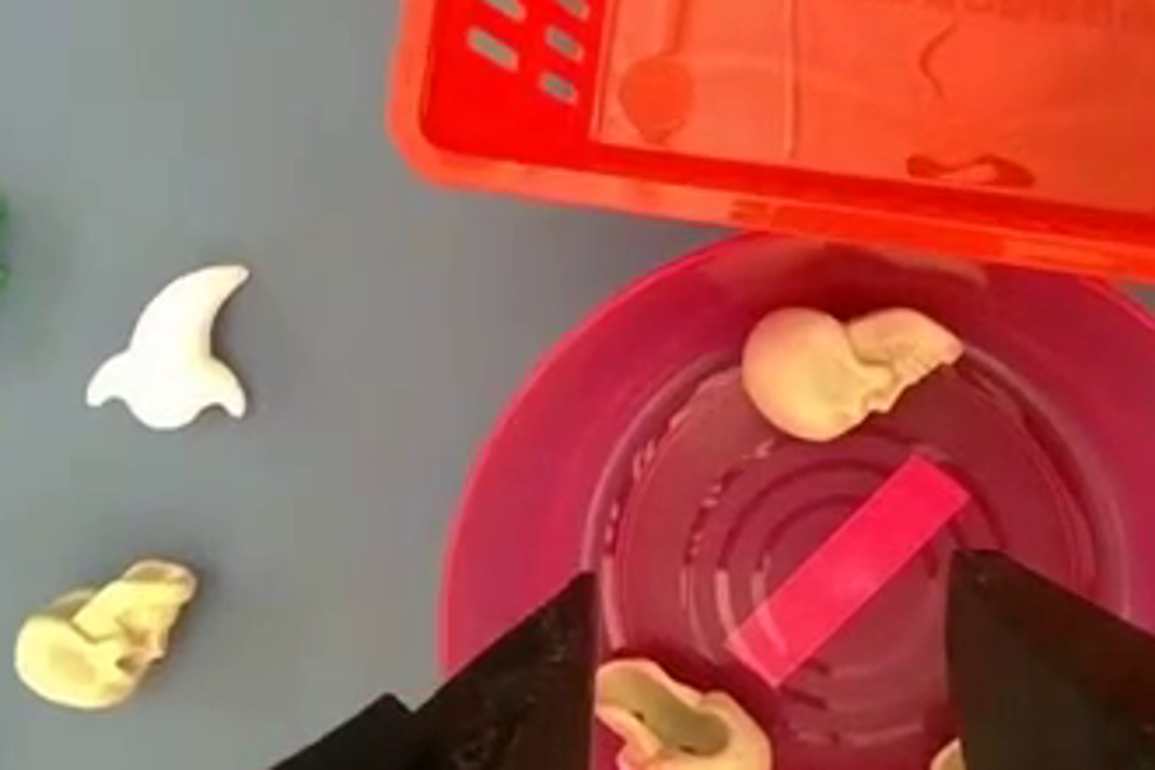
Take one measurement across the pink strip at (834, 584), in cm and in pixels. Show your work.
Actual size: about 4.8 cm
Opposite edges: (750, 668), (946, 473)
Apparent size = sqrt((946 - 750)^2 + (668 - 473)^2) = 276 px
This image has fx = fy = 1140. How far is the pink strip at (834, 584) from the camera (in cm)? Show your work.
Distance = focal length * actual size / apparent size = 1140 * 4.8 / 276 = 19.8 cm
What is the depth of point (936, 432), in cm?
19.2
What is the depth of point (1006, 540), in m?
0.193
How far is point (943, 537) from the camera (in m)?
0.194
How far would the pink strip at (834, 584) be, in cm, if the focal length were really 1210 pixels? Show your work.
Distance = focal length * actual size / apparent size = 1210 * 4.8 / 276 = 21.0 cm
